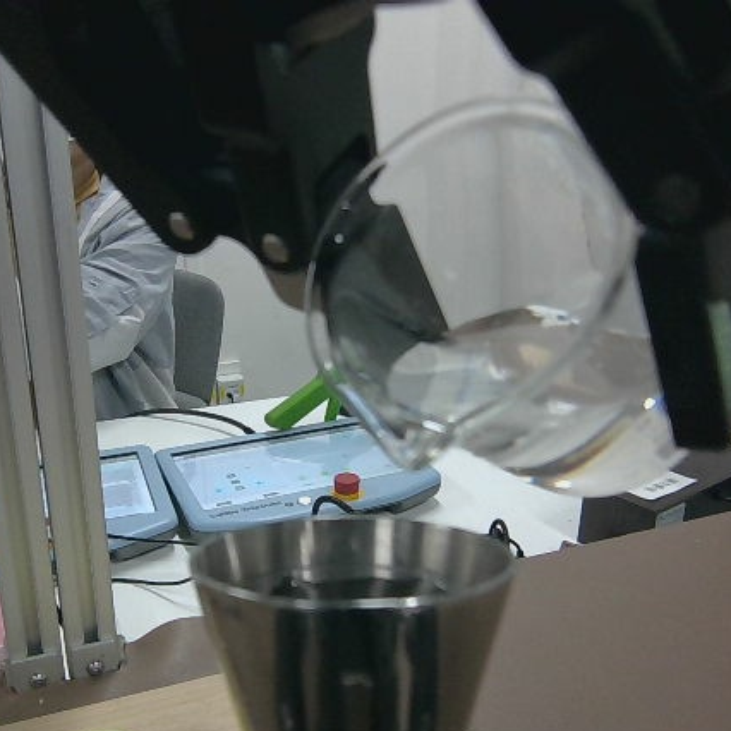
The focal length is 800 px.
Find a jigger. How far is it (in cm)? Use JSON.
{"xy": [349, 625], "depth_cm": 10.8}
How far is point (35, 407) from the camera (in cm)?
42.7
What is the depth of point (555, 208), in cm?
13.5
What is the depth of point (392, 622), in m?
0.108
